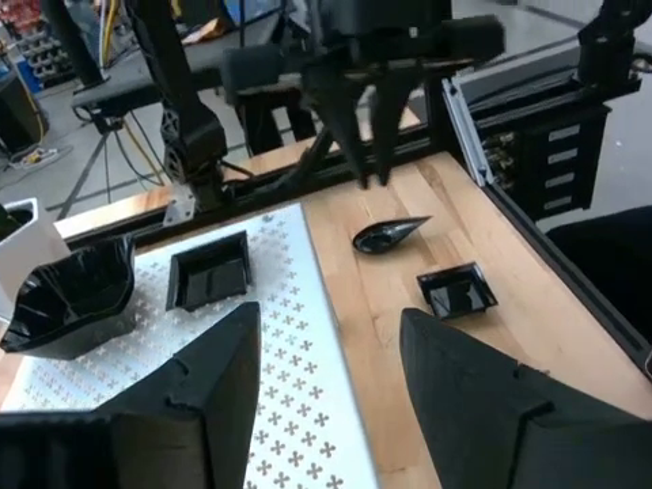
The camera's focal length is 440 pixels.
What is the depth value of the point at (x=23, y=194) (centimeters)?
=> 299.6
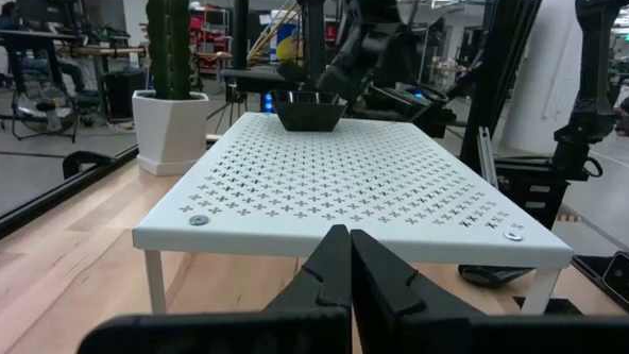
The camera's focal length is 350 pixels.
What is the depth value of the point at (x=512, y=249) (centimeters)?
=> 18.2
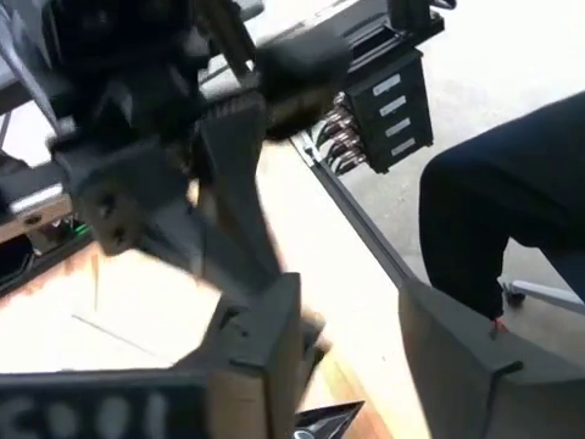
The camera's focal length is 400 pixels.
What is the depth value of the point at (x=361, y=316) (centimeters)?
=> 35.4
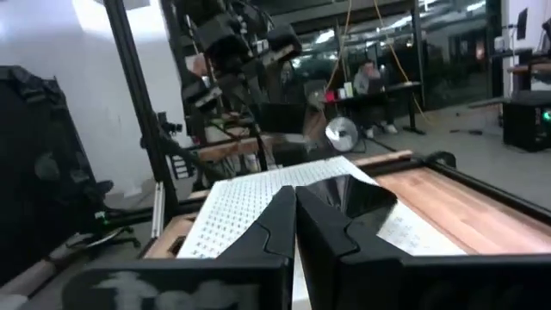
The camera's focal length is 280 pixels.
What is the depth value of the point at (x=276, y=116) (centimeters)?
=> 37.3
